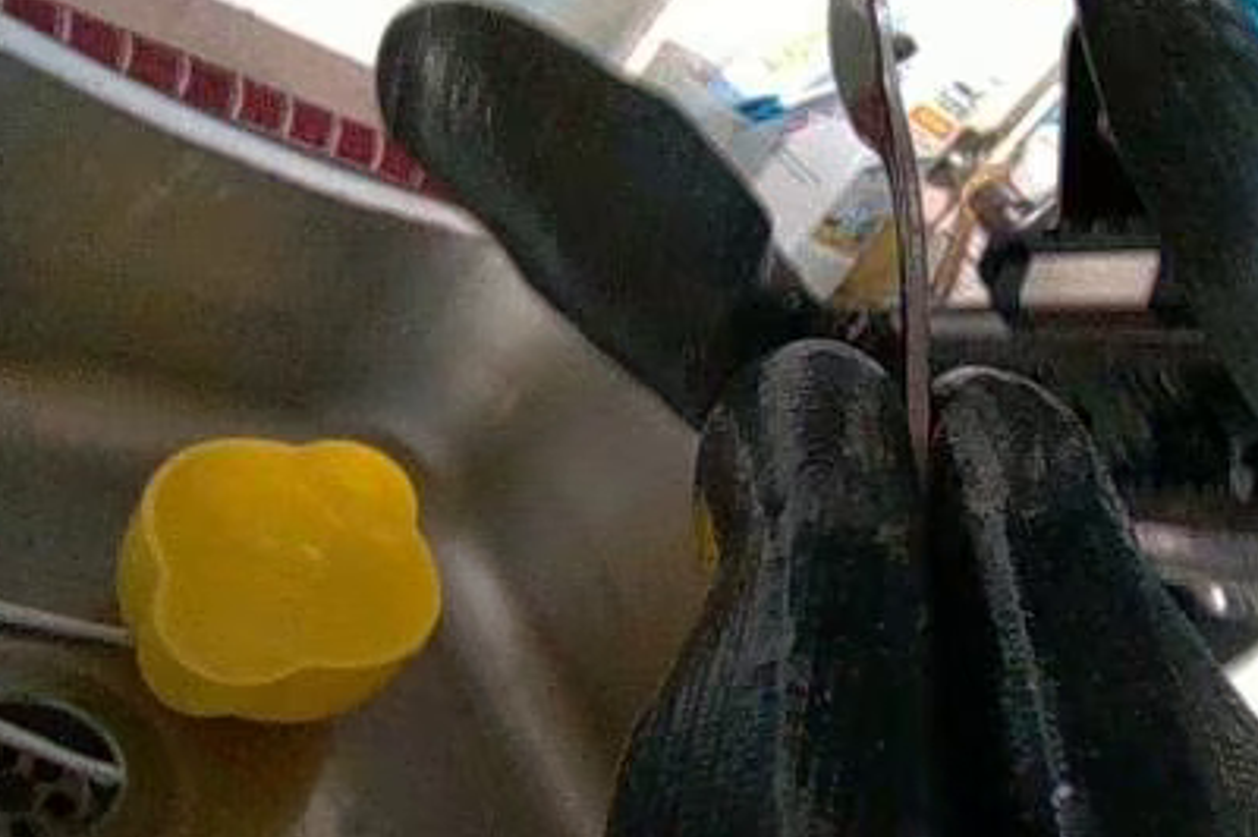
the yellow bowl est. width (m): 0.110
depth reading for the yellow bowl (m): 0.438
